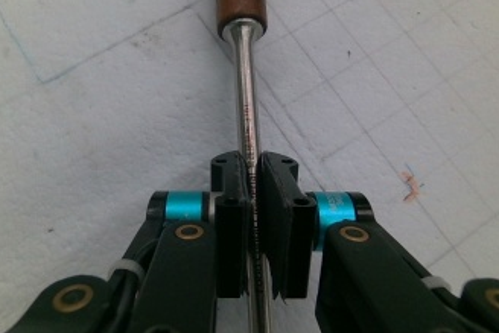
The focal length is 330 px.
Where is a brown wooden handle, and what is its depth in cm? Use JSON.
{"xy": [236, 9], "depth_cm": 9.5}
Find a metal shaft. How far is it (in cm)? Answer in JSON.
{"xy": [242, 31], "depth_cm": 9.7}
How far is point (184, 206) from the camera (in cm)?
8.0
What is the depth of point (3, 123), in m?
0.12
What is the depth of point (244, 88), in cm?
9.5
